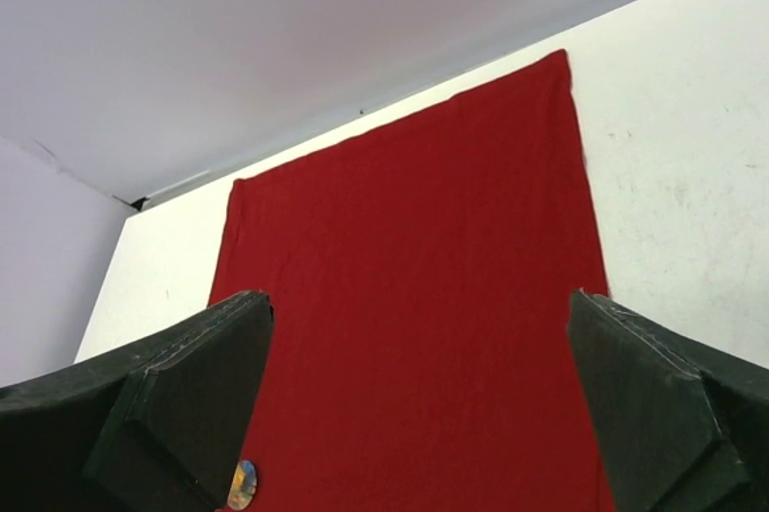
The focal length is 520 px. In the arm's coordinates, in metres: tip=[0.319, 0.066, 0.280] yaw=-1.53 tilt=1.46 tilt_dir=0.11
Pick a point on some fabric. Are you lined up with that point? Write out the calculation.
Fabric: at (421, 249)
Going straight down, the gripper lands at: (624, 436)
Gap right in the image ≈ -0.163 m
Gap up in the image ≈ 0.195 m
Image right, in the arm's axes = (cos(yaw), sin(yaw)) = (cos(-1.53), sin(-1.53)) = (0.041, -0.999)
Image up, in the arm's axes = (-sin(yaw), cos(yaw)) = (0.999, 0.041)
Move = gap right * image right + gap up * image up = -0.163 * (0.041, -0.999) + 0.195 * (0.999, 0.041) = (0.188, 0.171) m
Target = tip + move = (0.319, 0.066) + (0.188, 0.171) = (0.507, 0.237) m
Length of the move = sqrt(0.188^2 + 0.171^2) = 0.254 m
Lined up (within 0.02 m)? 0.254 >= 0.02, so no
